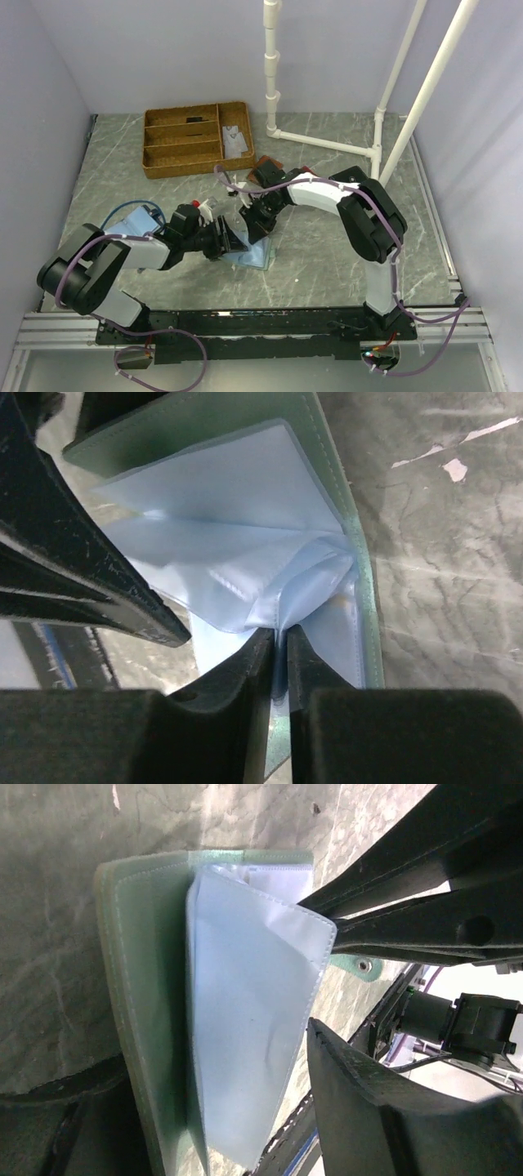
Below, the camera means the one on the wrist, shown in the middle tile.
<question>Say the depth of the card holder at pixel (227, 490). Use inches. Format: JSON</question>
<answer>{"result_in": 5.6}</answer>
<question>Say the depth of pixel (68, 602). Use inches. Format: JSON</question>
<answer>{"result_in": 5.1}</answer>
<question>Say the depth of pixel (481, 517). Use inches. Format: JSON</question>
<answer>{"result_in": 4.5}</answer>
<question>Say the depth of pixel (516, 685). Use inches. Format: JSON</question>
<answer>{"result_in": 4.8}</answer>
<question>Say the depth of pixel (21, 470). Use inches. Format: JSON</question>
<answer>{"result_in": 2.8}</answer>
